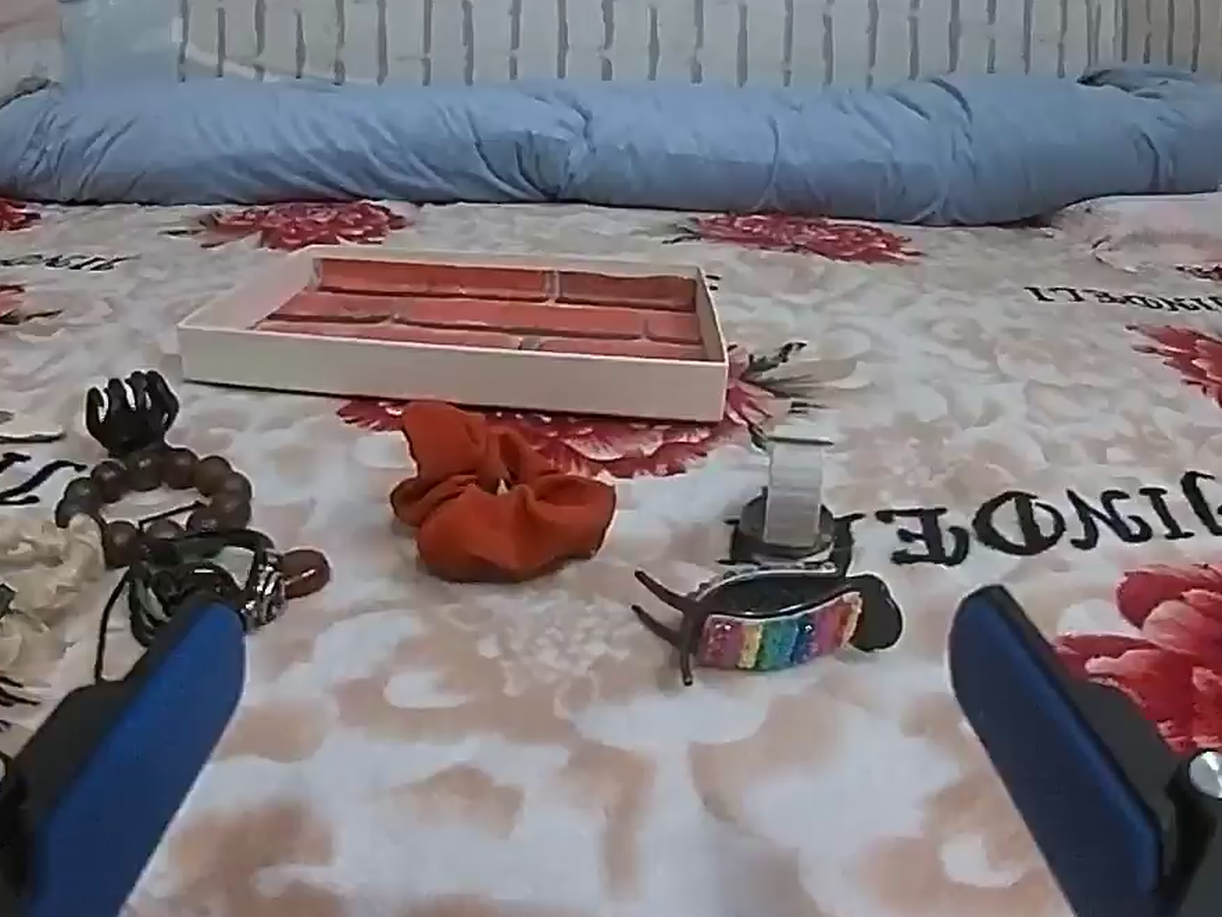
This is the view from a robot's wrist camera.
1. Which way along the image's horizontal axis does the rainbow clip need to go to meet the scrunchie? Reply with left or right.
left
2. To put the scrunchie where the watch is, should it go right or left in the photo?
right
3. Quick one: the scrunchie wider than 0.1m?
no
